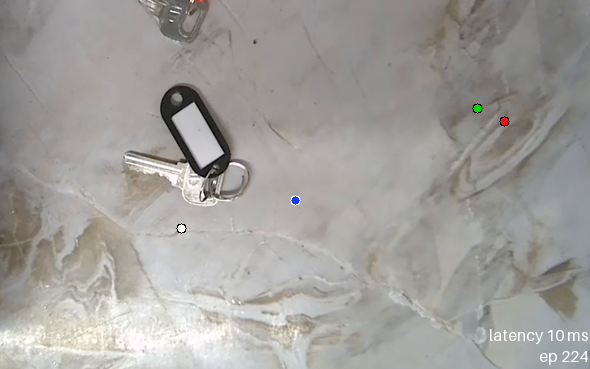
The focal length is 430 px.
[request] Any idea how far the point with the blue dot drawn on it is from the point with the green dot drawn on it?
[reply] Roughly 0.10 m.
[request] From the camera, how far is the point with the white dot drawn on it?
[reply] That's 0.22 m.
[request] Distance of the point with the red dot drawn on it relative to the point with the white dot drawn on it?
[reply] That's roughly 0.18 m.
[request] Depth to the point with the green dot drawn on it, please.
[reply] About 0.25 m.
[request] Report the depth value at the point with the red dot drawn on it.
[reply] The point with the red dot drawn on it sits about 0.25 m away.
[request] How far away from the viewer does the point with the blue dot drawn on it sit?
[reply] The depth is 0.23 m.
